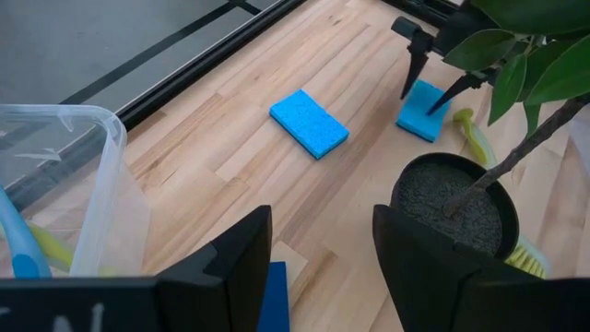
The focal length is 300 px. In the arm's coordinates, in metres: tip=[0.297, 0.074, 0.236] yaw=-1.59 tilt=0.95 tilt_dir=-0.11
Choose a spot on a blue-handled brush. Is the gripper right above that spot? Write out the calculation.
Blue-handled brush: pixel (29, 263)
Where the gripper would land: (278, 315)
Offset right in the image ≈ -0.205 m
Offset up in the image ≈ 0.024 m
Image right, in the arm's axes = (cos(yaw), sin(yaw)) = (cos(-1.59), sin(-1.59)) = (-0.019, -1.000)
Image up, in the arm's axes = (-sin(yaw), cos(yaw)) = (1.000, -0.019)
Move = offset right × image right + offset up × image up = -0.205 × (-0.019, -1.000) + 0.024 × (1.000, -0.019) = (0.028, 0.205) m
Goal = tip + move = (0.297, 0.074) + (0.028, 0.205) = (0.325, 0.279) m
Length of the move = √(0.028² + 0.205²) = 0.207 m
Lined up (within 0.02 m)? 0.207 ≥ 0.02, so no
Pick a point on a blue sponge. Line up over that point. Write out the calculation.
Blue sponge: pixel (312, 125)
Where the gripper would land: (278, 315)
Offset right in the image ≈ 0.036 m
Offset up in the image ≈ 0.240 m
Image right, in the arm's axes = (cos(yaw), sin(yaw)) = (cos(-1.59), sin(-1.59)) = (-0.019, -1.000)
Image up, in the arm's axes = (-sin(yaw), cos(yaw)) = (1.000, -0.019)
Move = offset right × image right + offset up × image up = 0.036 × (-0.019, -1.000) + 0.240 × (1.000, -0.019) = (0.239, -0.041) m
Goal = tip + move = (0.297, 0.074) + (0.239, -0.041) = (0.536, 0.033) m
Length of the move = √(0.239² + (-0.041)²) = 0.242 m
Lined up before the move (within 0.02 m)? 0.242 ≥ 0.02, so no
